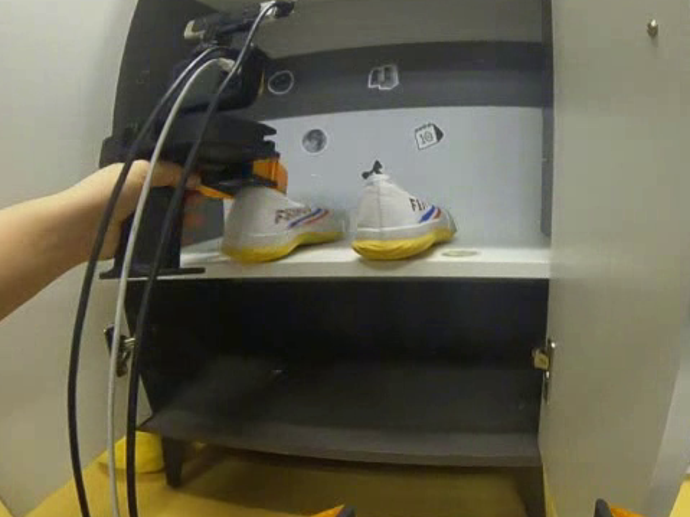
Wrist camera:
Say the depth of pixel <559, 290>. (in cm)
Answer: 32.2 cm
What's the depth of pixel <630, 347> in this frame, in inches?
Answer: 6.6 in
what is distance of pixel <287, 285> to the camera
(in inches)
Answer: 27.6 in
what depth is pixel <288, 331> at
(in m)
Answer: 0.713 m
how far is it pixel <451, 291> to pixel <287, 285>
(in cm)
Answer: 24.8 cm
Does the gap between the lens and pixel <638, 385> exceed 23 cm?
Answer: Nope
